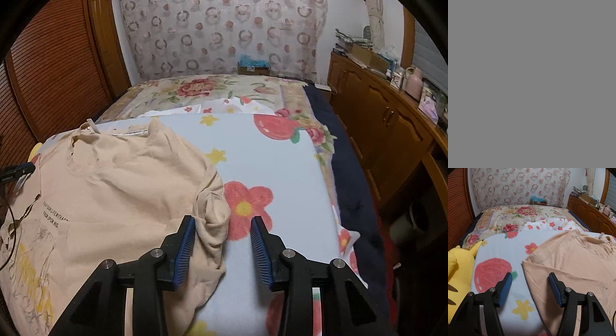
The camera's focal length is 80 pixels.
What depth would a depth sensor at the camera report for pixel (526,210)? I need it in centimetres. 91.4
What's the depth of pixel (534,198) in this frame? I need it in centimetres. 145.4
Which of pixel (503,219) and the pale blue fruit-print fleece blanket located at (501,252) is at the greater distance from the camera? pixel (503,219)
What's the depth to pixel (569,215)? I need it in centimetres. 98.7
